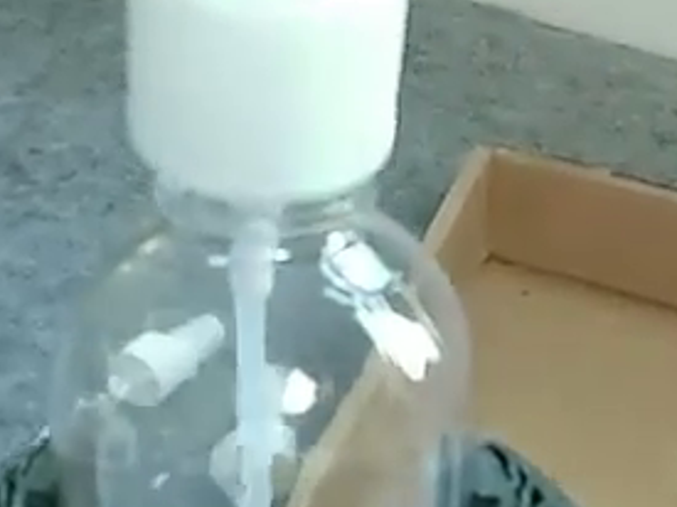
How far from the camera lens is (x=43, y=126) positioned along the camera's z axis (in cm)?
40.2

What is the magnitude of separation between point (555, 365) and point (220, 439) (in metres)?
0.234

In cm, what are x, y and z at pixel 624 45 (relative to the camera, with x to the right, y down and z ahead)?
(11.7, -8.6, 46.1)

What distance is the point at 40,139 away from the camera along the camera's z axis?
0.396 meters

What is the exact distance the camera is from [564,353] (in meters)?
0.325

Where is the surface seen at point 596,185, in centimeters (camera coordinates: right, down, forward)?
(7.6, -2.0, 32.8)

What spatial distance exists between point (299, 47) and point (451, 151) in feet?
1.045

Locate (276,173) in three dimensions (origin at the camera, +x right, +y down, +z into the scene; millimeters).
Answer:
(-5, -6, 87)

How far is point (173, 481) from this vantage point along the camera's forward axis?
4.02 inches

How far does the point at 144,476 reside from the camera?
10.3cm

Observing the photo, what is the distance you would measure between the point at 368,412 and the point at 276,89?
0.031m

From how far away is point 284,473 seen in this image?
0.099 metres

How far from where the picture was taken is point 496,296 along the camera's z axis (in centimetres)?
34.2

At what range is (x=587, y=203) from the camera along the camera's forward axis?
332 millimetres

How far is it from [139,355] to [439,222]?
21.2 cm

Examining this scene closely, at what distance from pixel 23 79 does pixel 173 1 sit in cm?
36.3

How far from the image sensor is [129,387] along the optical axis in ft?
0.335
